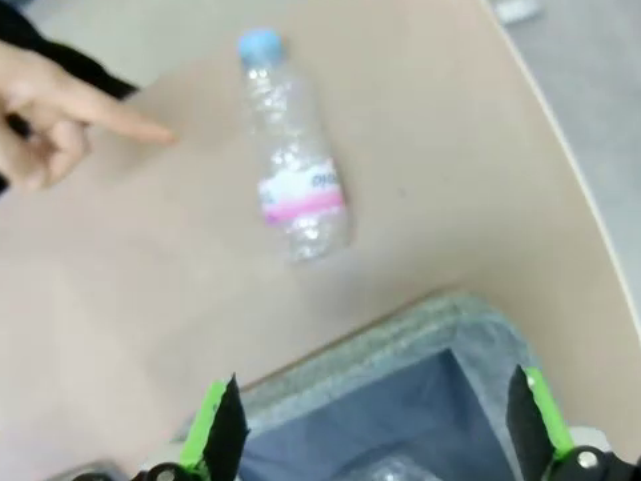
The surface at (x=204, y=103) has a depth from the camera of 38 cm.
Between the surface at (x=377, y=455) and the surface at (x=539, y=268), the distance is 19 cm.
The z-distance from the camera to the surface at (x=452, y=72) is 35 cm.
